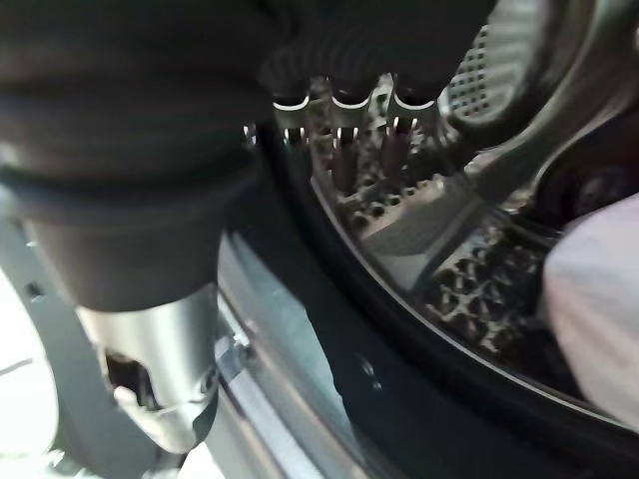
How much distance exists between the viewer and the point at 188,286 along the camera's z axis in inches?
2.93

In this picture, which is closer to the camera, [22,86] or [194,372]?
[22,86]

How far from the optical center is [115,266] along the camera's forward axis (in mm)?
64

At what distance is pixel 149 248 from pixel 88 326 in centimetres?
2.9

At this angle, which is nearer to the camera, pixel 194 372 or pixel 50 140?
pixel 50 140

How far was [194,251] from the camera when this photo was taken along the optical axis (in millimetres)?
70

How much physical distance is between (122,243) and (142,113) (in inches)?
1.01

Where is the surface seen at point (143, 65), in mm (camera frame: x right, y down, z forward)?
(-22, -26, 43)

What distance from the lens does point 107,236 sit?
5.9cm

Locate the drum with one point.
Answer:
[439, 270]

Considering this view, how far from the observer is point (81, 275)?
0.063 metres

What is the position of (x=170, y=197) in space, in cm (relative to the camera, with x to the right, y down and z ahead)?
(-2.5, -1.1, 5.8)

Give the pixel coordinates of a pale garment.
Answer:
[599, 300]

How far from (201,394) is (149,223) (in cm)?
5.8

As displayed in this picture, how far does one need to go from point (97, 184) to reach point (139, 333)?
3.9 centimetres

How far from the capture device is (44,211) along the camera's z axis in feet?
0.175

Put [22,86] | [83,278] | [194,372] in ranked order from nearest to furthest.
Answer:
[22,86] → [83,278] → [194,372]

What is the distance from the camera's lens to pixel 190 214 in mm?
63

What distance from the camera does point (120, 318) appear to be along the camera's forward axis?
72 millimetres
